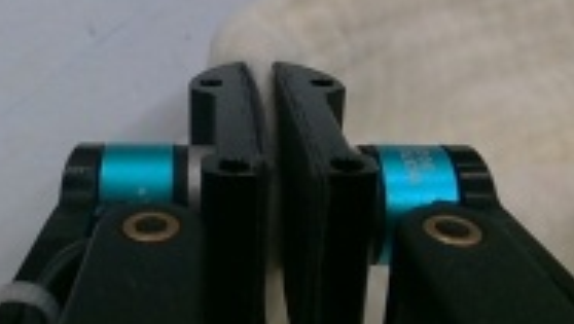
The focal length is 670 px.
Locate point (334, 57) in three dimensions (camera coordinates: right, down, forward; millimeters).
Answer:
(11, -26, 165)

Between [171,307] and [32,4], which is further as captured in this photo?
[32,4]

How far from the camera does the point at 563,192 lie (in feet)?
0.495

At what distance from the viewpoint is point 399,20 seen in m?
0.172

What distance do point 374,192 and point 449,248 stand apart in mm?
13

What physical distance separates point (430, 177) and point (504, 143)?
0.269ft

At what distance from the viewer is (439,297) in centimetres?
6.6

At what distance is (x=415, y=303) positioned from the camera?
0.234 feet

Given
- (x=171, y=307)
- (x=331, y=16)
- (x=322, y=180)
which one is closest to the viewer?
(x=171, y=307)

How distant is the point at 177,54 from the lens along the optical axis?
171 mm

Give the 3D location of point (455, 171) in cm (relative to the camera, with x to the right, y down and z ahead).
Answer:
(2.0, 0.1, 8.7)

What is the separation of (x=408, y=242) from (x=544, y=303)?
1.4 cm

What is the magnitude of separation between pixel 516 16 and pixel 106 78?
0.107 meters

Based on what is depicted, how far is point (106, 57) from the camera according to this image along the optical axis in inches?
6.62

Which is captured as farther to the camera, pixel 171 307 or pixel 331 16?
pixel 331 16

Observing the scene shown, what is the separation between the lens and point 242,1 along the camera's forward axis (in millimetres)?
180

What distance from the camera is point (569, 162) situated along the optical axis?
0.526ft

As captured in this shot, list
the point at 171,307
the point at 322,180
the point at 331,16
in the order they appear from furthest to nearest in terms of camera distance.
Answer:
the point at 331,16 > the point at 322,180 > the point at 171,307

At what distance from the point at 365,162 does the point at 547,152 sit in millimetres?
92

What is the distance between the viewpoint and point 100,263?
65mm

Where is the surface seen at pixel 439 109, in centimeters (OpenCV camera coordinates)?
(3.6, -1.3, 16.5)
